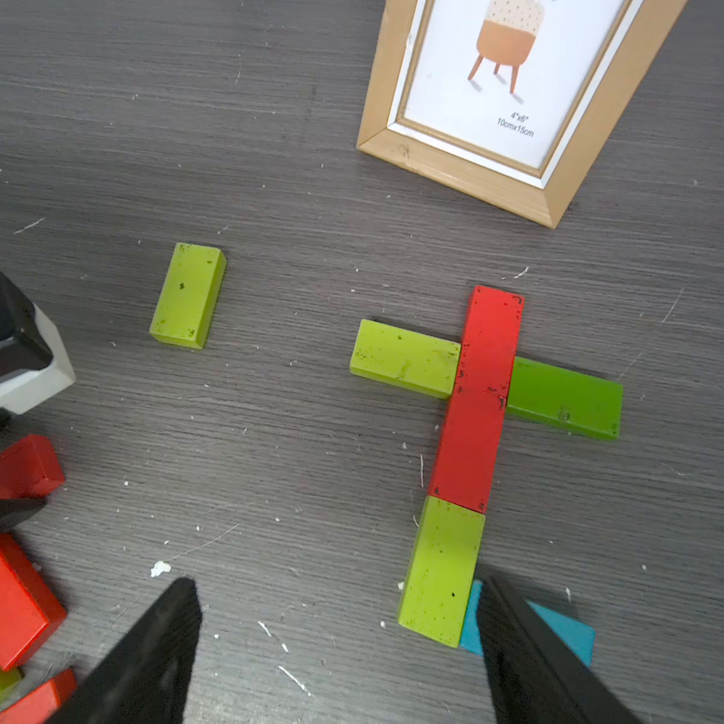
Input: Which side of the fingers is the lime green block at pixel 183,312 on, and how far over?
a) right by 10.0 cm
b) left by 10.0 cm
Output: b)
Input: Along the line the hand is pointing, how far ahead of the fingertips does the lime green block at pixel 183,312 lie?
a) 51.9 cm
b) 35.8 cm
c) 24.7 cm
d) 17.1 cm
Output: d)
